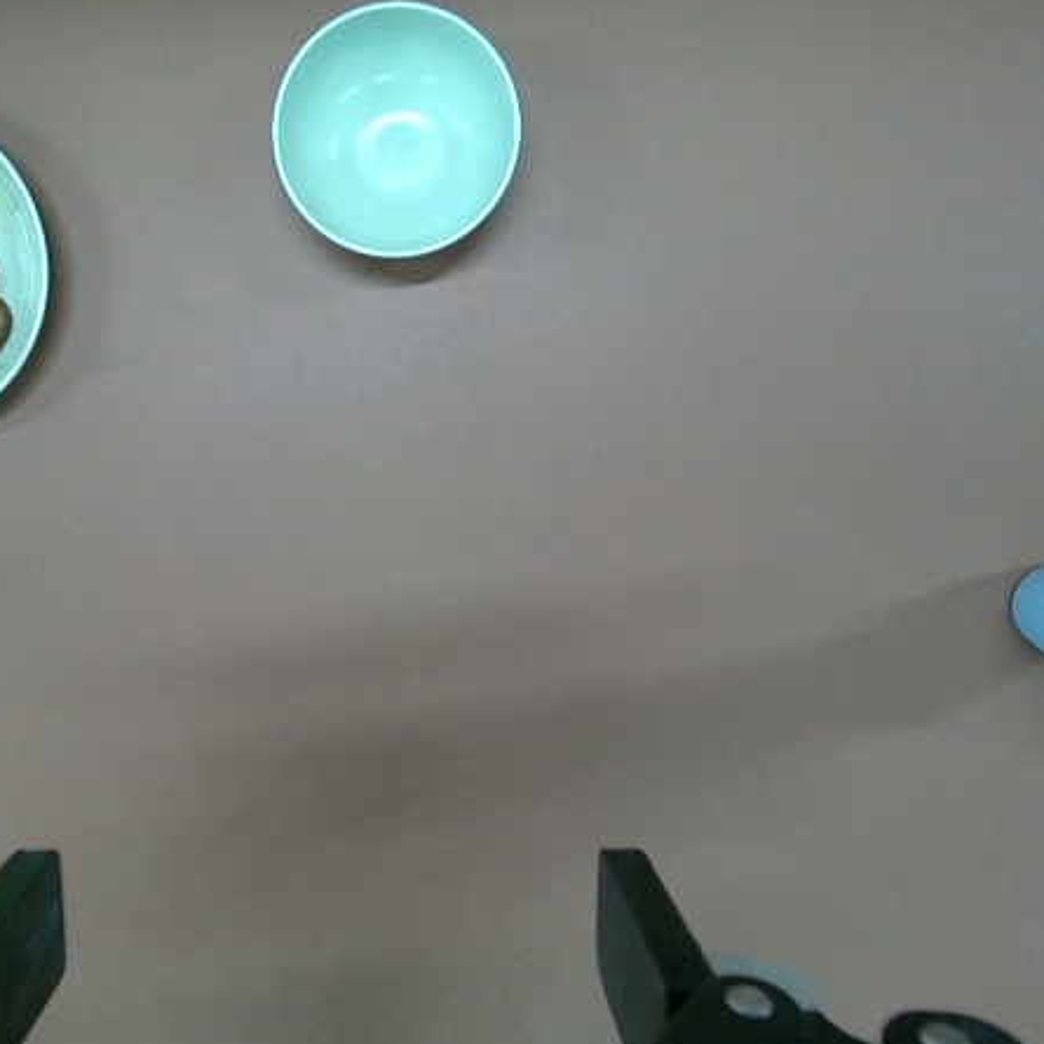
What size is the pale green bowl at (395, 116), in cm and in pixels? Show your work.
Actual size ≈ 13.1 cm
Edges: (396, 1), (396, 256)
Size in pixels = 256 - 1 = 255 px
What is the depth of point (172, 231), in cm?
54.6
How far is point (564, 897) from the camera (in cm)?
58.7
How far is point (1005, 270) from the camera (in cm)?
53.8
